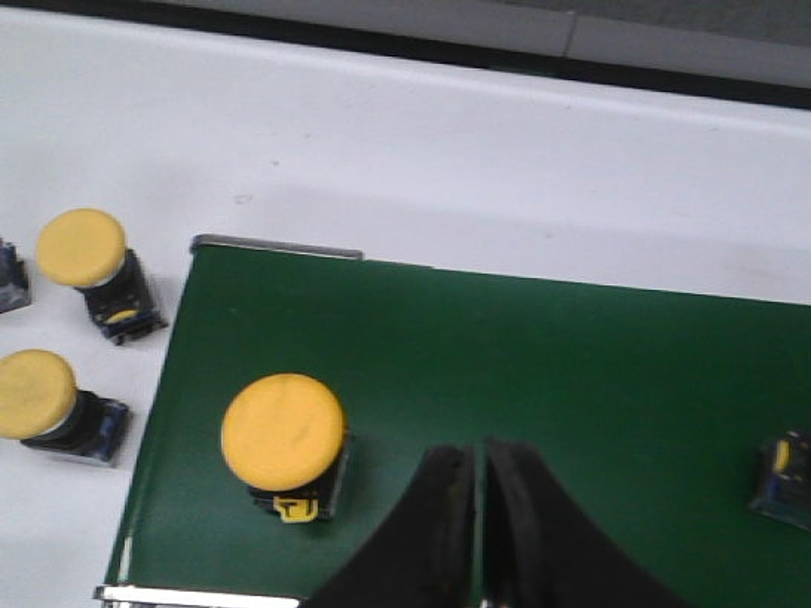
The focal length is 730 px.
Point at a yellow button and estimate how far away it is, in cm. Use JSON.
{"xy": [282, 427], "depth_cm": 25.5}
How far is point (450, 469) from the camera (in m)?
0.107
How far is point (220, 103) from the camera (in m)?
0.447
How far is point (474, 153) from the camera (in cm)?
44.8
